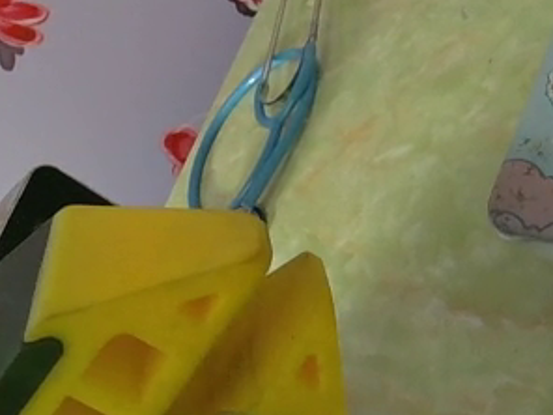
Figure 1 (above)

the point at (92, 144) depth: 0.703 metres
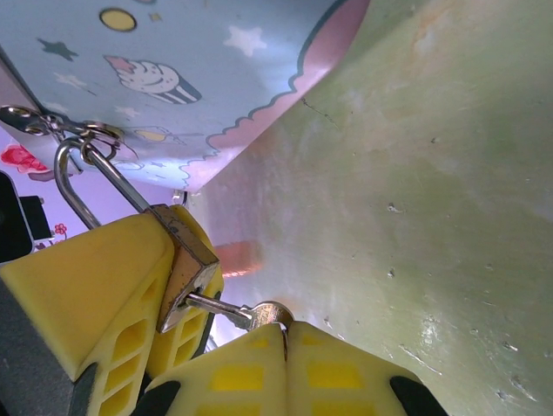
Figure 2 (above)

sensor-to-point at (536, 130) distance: 0.067 metres
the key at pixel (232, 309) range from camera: 0.107 metres
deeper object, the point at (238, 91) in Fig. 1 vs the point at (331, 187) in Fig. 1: the point at (238, 91) in Fig. 1
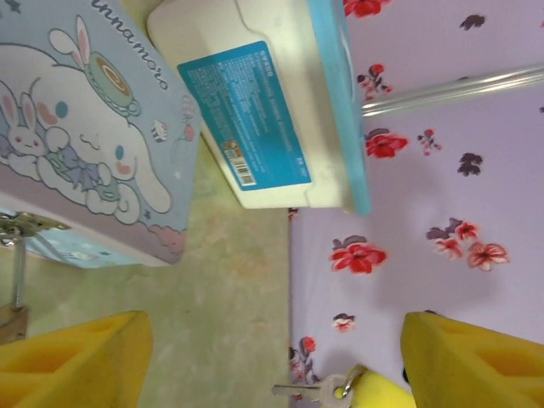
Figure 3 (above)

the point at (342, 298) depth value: 0.697 metres
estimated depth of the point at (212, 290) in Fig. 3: 0.387 metres
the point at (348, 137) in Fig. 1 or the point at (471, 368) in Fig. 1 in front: the point at (471, 368) in Fig. 1
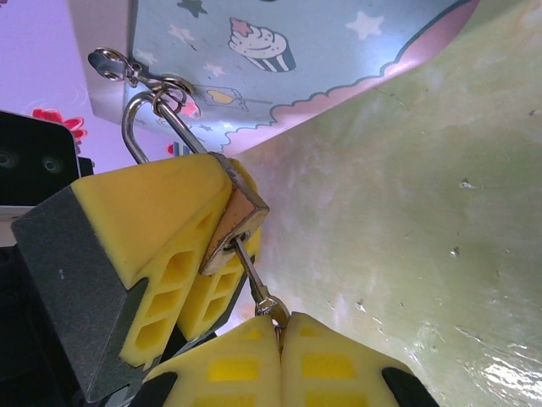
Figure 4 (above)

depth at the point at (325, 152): 0.176 metres
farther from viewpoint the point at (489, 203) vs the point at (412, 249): the point at (412, 249)
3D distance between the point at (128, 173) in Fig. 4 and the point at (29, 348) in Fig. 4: 0.066 metres
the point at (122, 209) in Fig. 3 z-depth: 0.170 metres
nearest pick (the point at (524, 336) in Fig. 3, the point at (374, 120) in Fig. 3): the point at (524, 336) in Fig. 3
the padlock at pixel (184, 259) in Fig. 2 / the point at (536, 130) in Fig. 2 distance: 0.087 metres
